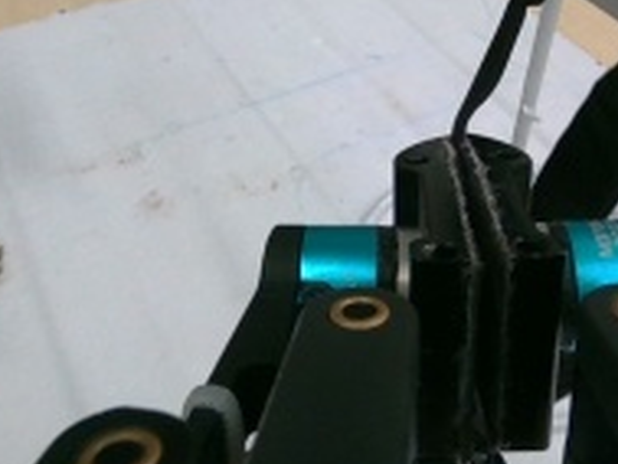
Give me the range from the camera to the spot at 31,282.

Estimated at 30.9 cm.

Compared with the spot at 256,21, is the spot at 534,240 closer to the camera? Write 1 for yes and 0 for no.

1

Can you tell me which is farther away, the spot at 40,220 or the spot at 367,44?

The more distant is the spot at 367,44.

Would you say the spot at 524,57 or the spot at 429,243 is farther from the camera?

Probably the spot at 524,57.

What is the distance between the spot at 534,240 and the spot at 367,44, measured point to point?

Approximately 35.9 cm.

